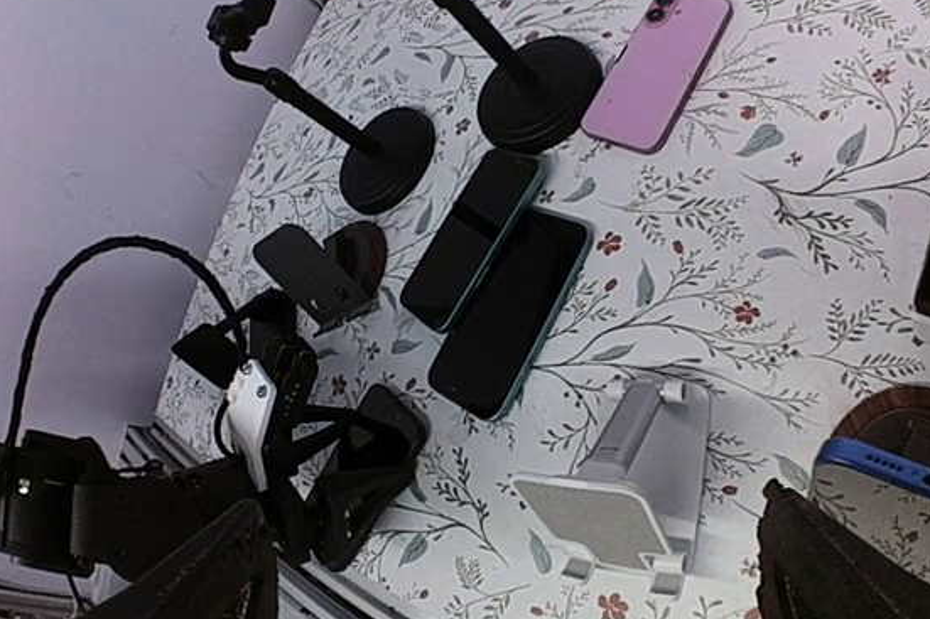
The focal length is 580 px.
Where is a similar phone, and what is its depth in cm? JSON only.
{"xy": [500, 189], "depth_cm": 43.0}
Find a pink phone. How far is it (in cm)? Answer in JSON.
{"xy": [635, 108], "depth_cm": 39.9}
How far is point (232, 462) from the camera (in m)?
0.313
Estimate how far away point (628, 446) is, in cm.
25.6
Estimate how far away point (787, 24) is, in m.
0.364
